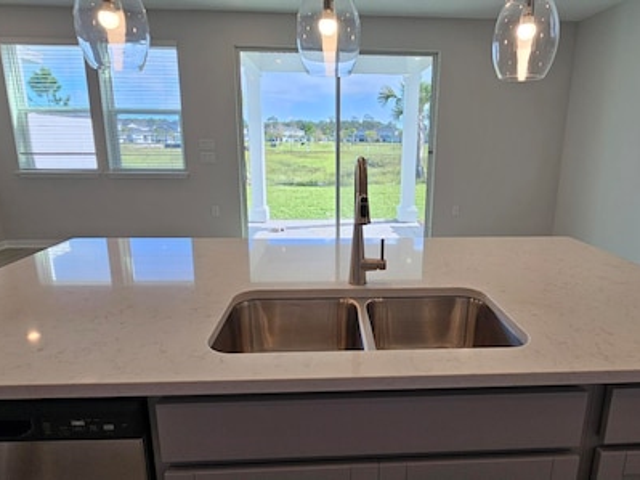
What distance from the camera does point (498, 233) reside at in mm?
4847

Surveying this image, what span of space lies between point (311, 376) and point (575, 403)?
49 cm

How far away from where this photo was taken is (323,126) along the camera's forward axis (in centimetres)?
481

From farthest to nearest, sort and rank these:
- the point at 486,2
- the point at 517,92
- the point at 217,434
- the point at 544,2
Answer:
the point at 517,92 > the point at 486,2 > the point at 544,2 > the point at 217,434

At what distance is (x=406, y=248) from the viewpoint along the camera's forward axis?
5.28 feet

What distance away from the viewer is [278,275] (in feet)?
4.24

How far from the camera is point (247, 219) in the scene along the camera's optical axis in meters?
4.88

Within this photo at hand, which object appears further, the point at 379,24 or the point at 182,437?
the point at 379,24

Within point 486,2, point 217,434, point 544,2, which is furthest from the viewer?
point 486,2

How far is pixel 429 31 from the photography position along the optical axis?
4.30m

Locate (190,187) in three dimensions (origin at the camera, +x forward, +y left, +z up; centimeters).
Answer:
(476, 142, 59)

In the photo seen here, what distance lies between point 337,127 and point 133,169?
229 cm

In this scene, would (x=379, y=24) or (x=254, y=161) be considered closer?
(x=379, y=24)

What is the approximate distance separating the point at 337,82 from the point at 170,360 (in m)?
4.28

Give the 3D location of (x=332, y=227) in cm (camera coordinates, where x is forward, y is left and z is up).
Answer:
(532, -18, 16)

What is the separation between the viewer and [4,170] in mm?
4803

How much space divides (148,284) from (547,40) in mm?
1602

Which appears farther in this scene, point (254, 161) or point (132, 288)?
point (254, 161)

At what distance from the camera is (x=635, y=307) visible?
0.97 metres

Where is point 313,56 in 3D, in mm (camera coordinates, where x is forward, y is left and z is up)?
(1772, 20, 772)

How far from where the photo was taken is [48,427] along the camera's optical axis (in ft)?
2.53

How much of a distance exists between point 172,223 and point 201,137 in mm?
1042

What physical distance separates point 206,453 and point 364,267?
0.59m
